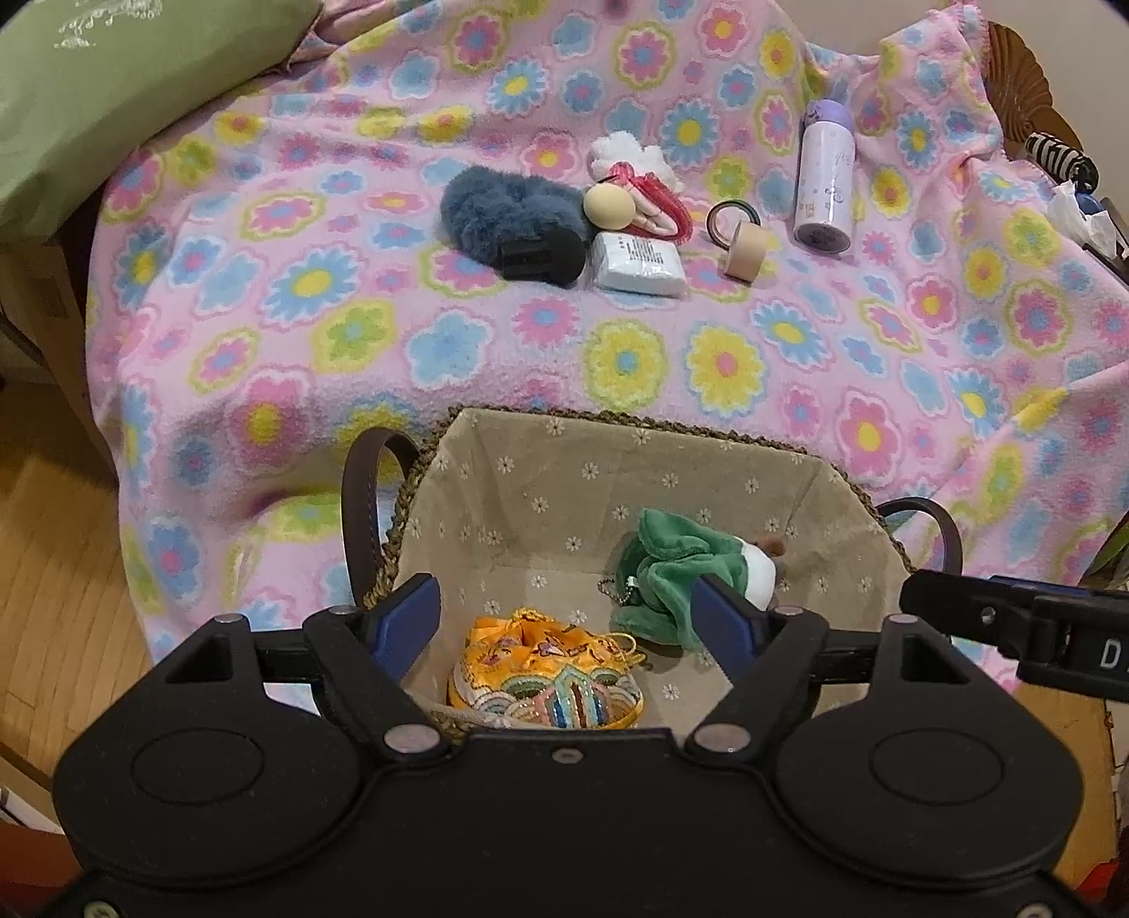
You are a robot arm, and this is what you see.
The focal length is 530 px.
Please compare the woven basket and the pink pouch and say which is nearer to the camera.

For the woven basket versus the pink pouch, closer to the camera is the woven basket.

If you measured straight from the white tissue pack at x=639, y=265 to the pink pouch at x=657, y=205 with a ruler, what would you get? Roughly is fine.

Between the white tissue pack and the pink pouch, the distance is 3 inches.

